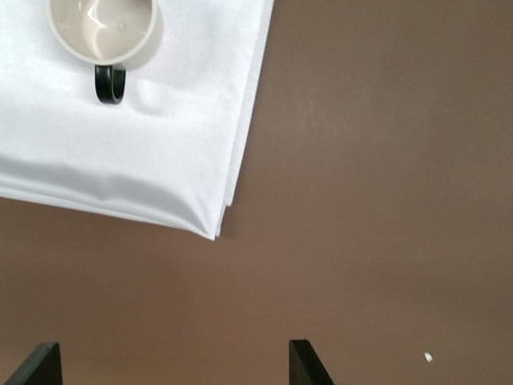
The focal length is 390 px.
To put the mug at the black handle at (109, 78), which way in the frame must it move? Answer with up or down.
down
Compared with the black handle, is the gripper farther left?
Nope.
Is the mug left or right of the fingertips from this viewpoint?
left
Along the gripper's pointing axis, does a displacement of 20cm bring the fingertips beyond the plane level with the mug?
Nope.
